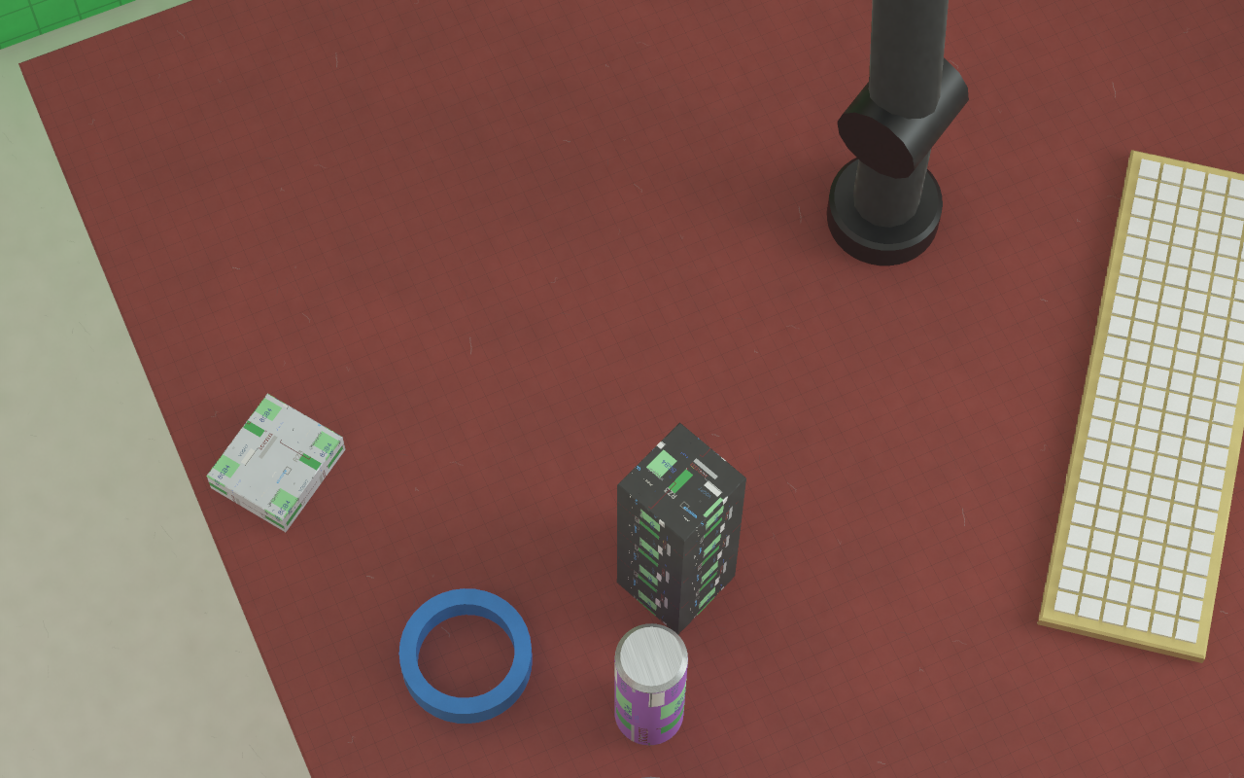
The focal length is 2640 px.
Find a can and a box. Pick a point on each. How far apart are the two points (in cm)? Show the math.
Can: pixel (650, 684), depth: about 189.8 cm
Box: pixel (678, 527), depth: about 188.0 cm
Gap in the image plane: about 11.5 cm
Depth gap = 189.8 - 188.0 = 1.8 cm
Distance = sqrt(gap in the image plane^2 + depth gap^2) = sqrt(11.5^2 + 1.8^2) = 11.6 cm
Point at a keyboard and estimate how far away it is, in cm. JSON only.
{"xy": [1157, 418], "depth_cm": 211.7}
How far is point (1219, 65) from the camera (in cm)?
227.7
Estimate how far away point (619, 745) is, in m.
2.018
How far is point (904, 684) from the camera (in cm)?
204.0
